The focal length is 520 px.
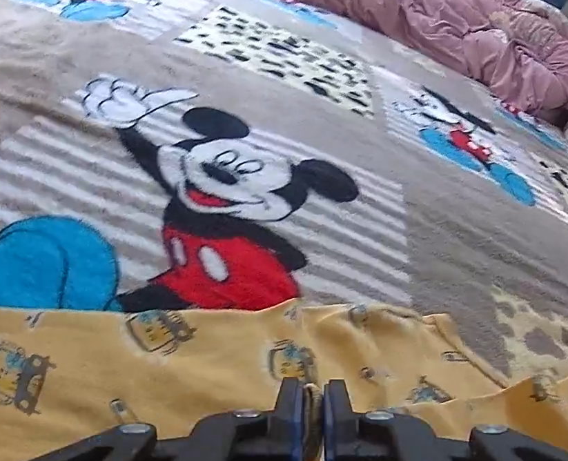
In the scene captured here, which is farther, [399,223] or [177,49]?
[177,49]

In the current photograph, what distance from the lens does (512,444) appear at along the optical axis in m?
0.08

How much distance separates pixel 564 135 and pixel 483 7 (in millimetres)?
459

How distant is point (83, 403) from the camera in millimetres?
189

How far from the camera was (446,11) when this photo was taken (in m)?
1.30

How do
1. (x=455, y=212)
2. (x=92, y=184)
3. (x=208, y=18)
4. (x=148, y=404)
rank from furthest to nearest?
(x=208, y=18)
(x=455, y=212)
(x=92, y=184)
(x=148, y=404)

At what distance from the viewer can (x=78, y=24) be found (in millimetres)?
540

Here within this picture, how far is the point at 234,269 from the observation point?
0.30 metres

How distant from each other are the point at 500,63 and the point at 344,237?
112.0 cm

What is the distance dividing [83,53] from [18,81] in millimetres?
104

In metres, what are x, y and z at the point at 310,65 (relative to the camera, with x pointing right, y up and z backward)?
(0.037, 0.240, -0.720)

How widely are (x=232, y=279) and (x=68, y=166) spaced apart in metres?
0.14

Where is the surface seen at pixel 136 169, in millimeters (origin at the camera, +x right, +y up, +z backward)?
(-102, 43, -346)

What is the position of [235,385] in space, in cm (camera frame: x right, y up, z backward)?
(-2.3, -7.0, -22.8)

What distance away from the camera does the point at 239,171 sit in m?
0.39

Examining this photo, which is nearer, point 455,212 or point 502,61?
point 455,212

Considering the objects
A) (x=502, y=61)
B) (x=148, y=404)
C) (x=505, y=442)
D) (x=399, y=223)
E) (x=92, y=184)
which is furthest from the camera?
(x=502, y=61)

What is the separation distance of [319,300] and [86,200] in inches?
6.08

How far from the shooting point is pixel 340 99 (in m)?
0.64

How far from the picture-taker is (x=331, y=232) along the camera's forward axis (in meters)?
0.37

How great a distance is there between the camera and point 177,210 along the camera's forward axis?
0.33 meters

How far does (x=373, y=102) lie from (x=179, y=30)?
28.1 centimetres

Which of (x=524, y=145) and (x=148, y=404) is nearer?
(x=148, y=404)
